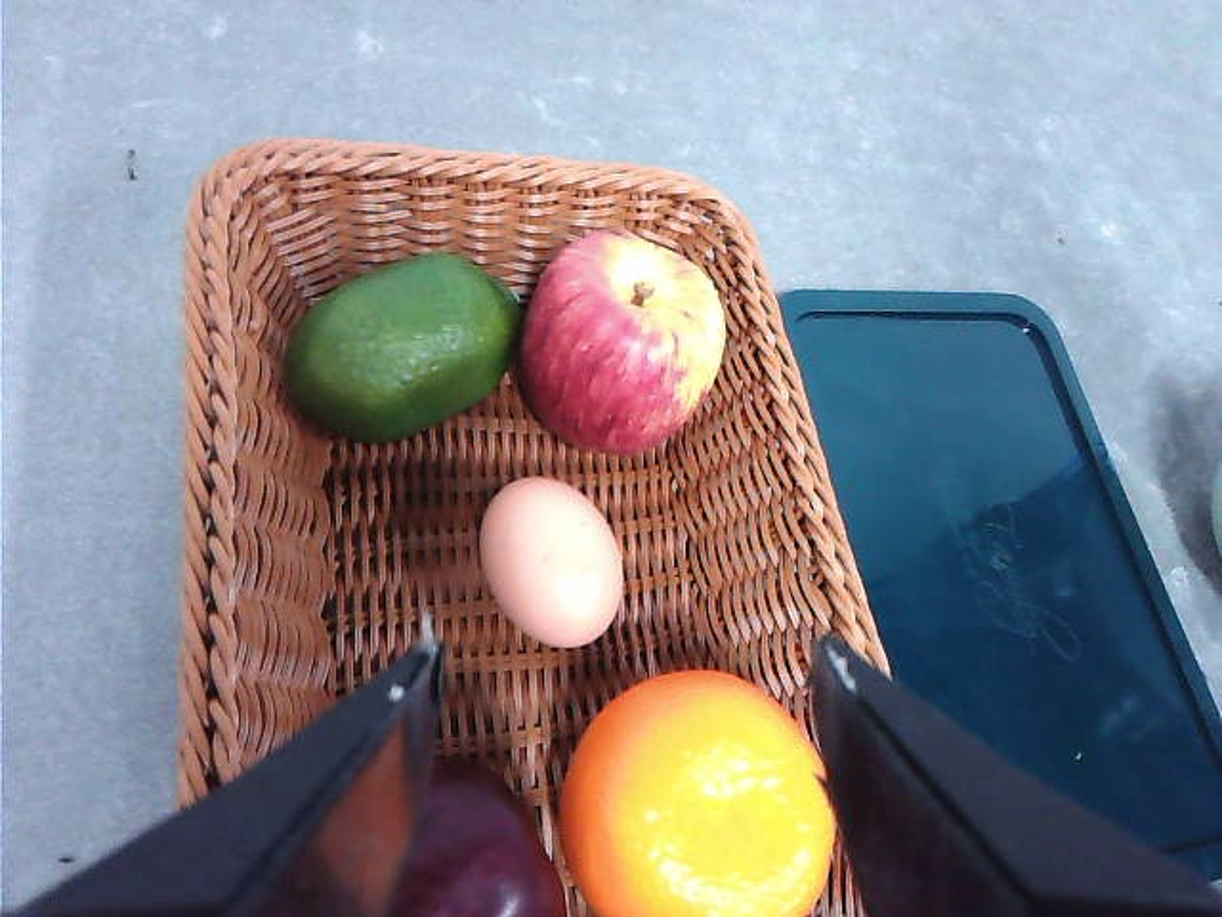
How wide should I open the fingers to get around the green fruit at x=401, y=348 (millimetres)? 53 millimetres
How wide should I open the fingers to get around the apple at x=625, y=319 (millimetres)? 66 millimetres
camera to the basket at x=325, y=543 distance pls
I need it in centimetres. 29.0 centimetres
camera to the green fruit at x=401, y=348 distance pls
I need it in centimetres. 27.2 centimetres
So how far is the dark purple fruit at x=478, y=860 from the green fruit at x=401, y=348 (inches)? 5.9 inches
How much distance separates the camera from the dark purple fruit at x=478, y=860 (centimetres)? 21.0 centimetres
